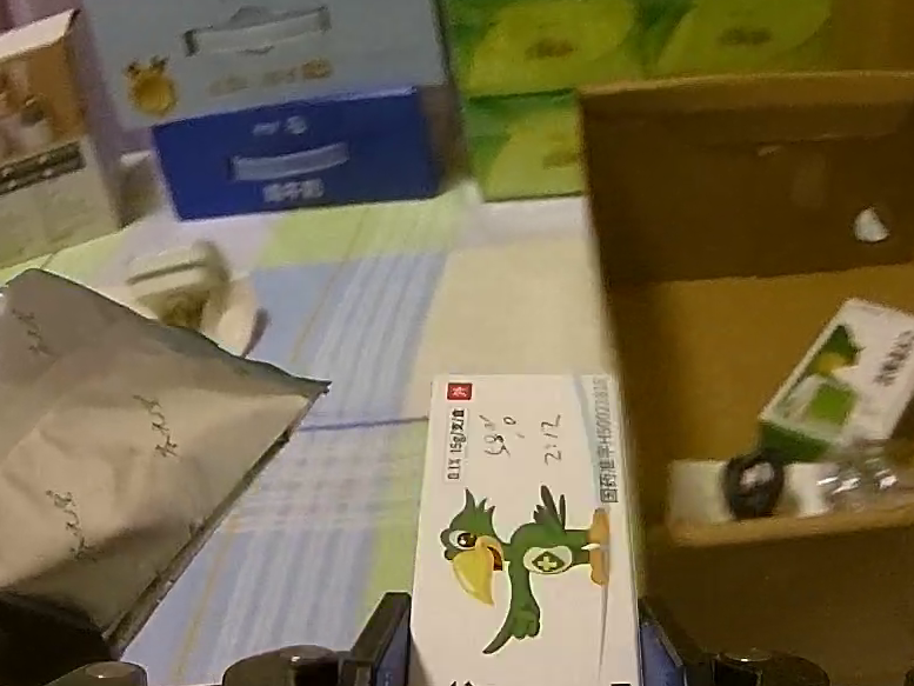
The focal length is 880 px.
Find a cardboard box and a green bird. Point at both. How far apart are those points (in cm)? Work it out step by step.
Cardboard box: pixel (319, 13), depth ≈ 55.7 cm
Green bird: pixel (540, 545), depth ≈ 13.6 cm
Gap across the image ≈ 32.5 cm
Depth gap = 55.7 - 13.6 = 42.1 cm
Distance = sqrt(gap across the image^2 + depth gap^2) = sqrt(32.5^2 + 42.1^2) = 53.2 cm
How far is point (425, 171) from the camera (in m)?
0.631
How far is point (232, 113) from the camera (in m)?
0.610
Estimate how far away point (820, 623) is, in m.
0.207
